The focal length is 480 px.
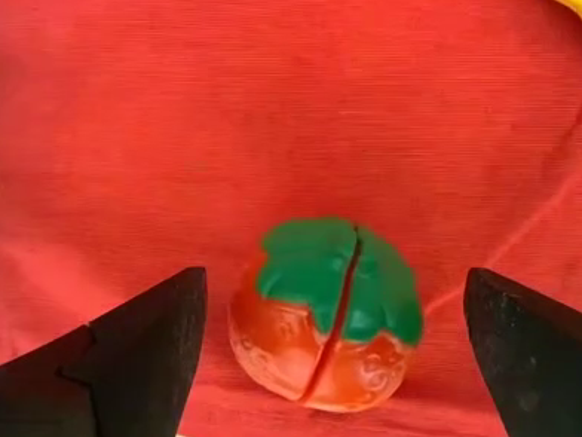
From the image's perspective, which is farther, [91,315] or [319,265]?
[91,315]

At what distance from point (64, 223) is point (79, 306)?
0.02 metres

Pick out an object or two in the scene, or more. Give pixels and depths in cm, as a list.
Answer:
- tomato (325, 317): 8.8 cm

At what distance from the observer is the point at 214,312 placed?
0.419ft

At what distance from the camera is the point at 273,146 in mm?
121

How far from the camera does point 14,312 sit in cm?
13.7

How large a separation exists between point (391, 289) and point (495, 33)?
6.4 centimetres

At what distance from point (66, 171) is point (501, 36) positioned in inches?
4.55

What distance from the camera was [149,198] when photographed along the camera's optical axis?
0.13m

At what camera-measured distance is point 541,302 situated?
0.08 metres

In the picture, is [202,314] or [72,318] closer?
[202,314]

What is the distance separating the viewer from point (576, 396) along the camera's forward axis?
70 millimetres

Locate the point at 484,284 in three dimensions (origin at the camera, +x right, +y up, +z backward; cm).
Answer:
(3.9, -1.3, -9.6)

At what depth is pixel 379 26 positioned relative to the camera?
0.369 feet

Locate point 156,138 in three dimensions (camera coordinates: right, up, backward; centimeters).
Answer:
(-3.5, 2.1, -12.5)

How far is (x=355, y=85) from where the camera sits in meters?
0.12

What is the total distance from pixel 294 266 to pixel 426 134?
4.8 cm

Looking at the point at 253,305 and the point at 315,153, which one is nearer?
the point at 253,305
